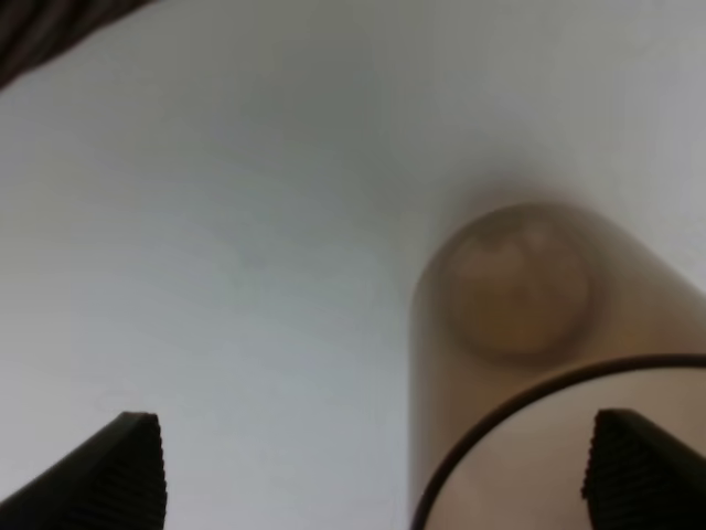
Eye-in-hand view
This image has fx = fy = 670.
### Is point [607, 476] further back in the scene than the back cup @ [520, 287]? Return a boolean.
false

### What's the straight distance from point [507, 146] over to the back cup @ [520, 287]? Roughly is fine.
4 centimeters

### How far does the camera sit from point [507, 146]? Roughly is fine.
17 centimeters

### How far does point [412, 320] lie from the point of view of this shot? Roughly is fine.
19 centimeters

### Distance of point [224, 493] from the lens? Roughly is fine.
21 centimeters

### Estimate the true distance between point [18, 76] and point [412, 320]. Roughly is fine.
12 centimeters

